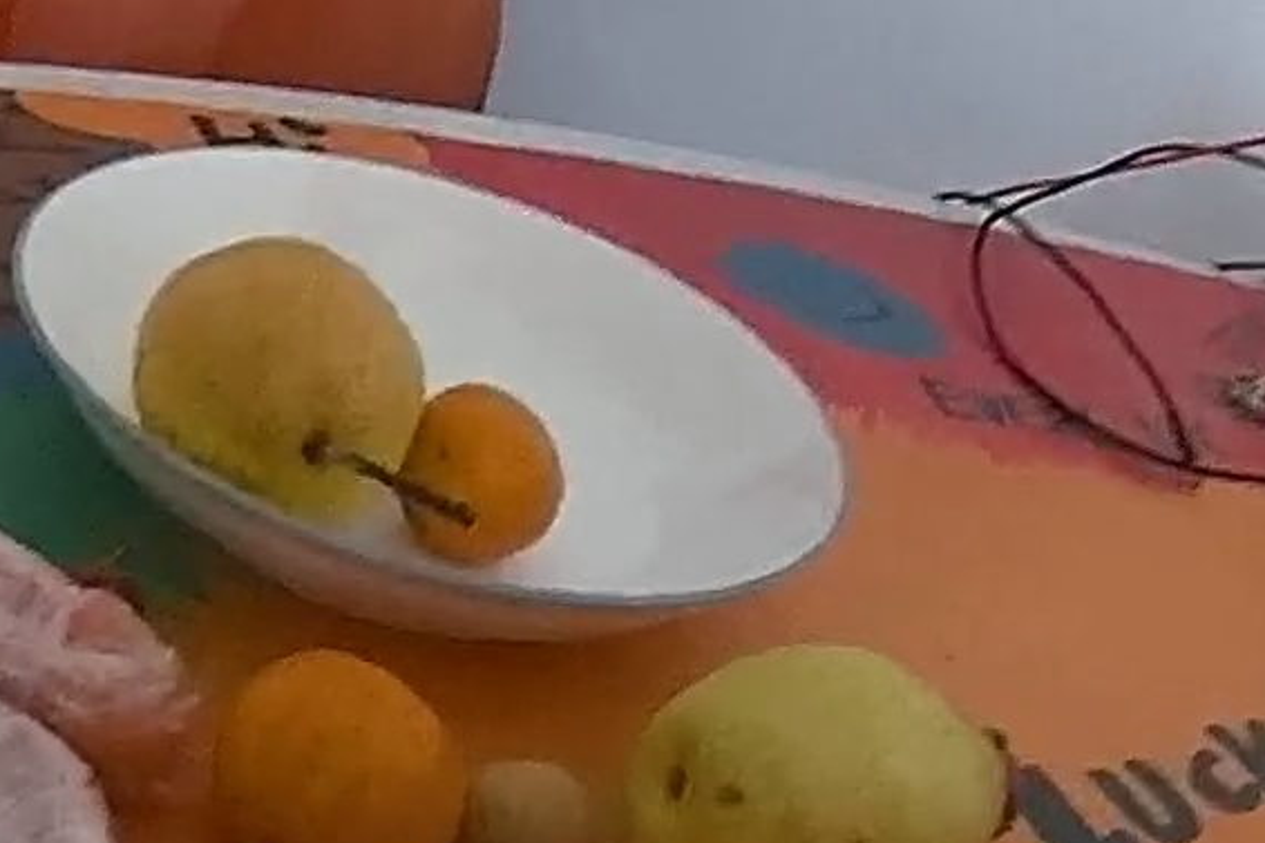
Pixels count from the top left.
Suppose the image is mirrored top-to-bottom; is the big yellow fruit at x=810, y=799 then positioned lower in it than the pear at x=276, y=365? no
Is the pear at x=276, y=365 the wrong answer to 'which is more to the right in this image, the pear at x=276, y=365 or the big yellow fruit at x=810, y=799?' yes
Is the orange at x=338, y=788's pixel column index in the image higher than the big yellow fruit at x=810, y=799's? no
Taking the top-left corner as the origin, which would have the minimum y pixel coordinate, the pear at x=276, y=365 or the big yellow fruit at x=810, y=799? the pear
